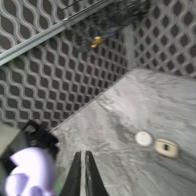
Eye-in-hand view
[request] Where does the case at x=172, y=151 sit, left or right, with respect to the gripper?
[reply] right
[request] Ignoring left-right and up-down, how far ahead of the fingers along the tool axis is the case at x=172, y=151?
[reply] 0.153 m
